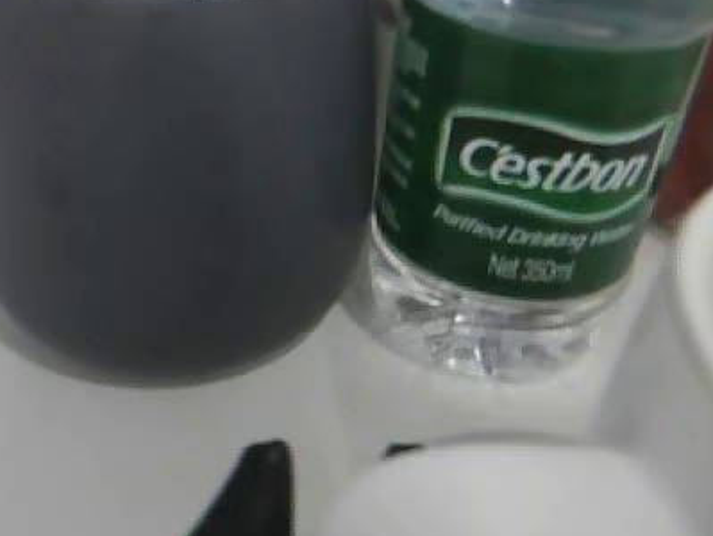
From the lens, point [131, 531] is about 154 mm away.
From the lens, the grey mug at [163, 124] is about 145 mm away.
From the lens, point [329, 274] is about 189 mm away.
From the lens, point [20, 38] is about 140 mm away.
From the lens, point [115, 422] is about 174 mm away.
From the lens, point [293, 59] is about 151 mm away.
